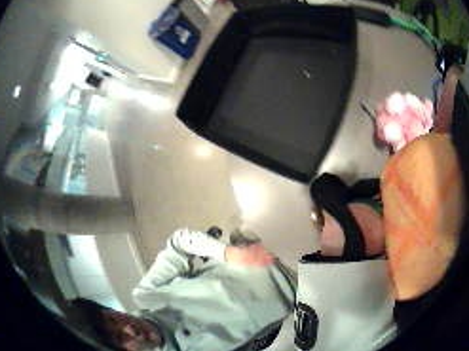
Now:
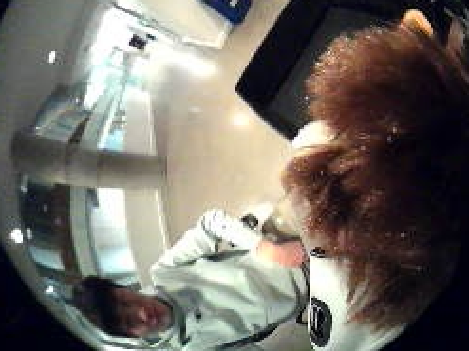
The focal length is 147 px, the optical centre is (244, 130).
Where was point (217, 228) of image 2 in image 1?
[185, 244]
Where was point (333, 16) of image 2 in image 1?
[253, 46]
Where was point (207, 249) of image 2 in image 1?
[181, 266]
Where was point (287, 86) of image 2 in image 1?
[221, 107]
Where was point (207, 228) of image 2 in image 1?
[176, 245]
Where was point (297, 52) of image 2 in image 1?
[225, 79]
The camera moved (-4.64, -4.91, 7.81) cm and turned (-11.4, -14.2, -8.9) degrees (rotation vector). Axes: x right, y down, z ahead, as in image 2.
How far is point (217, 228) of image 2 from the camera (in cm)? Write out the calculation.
In image 1: (185, 244)
Lens distortion: too large to triangulate
Depth ≈ 42.2 cm
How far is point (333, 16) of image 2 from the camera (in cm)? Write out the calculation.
In image 1: (253, 46)
Lens distortion: too large to triangulate
Depth ≈ 26.6 cm
